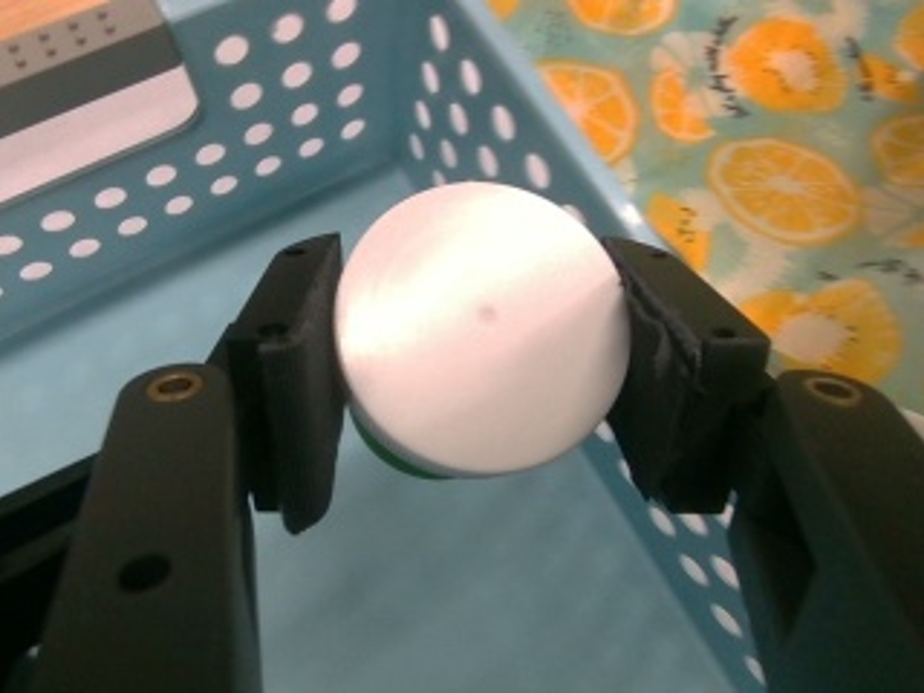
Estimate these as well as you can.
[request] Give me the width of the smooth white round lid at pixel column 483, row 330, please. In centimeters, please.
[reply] 3.7 centimeters.
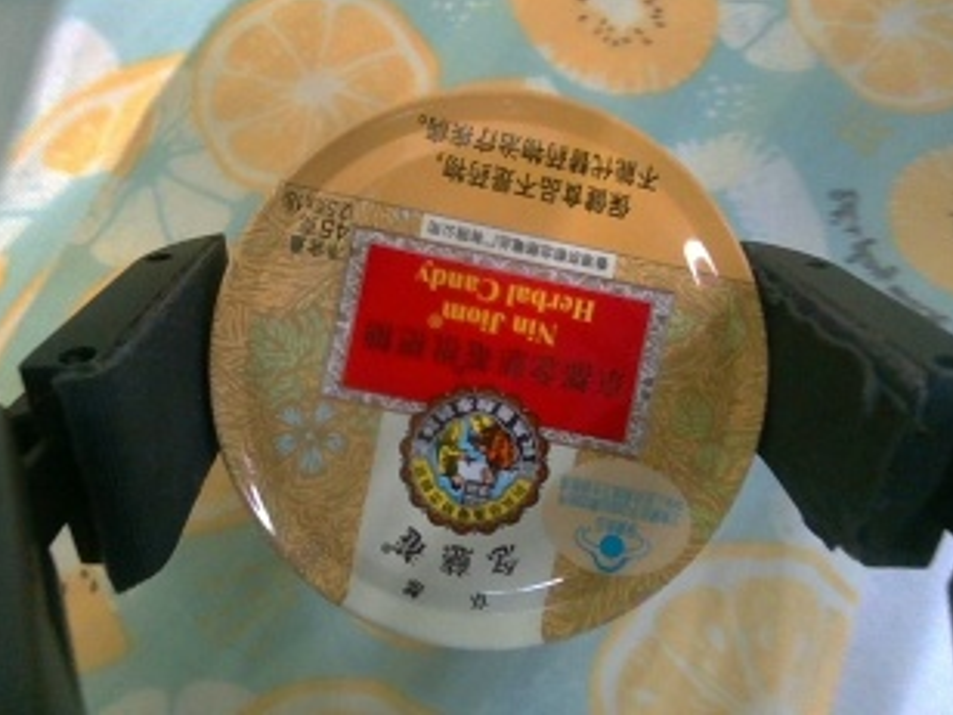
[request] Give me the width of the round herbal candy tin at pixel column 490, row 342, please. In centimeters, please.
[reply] 6.3 centimeters.
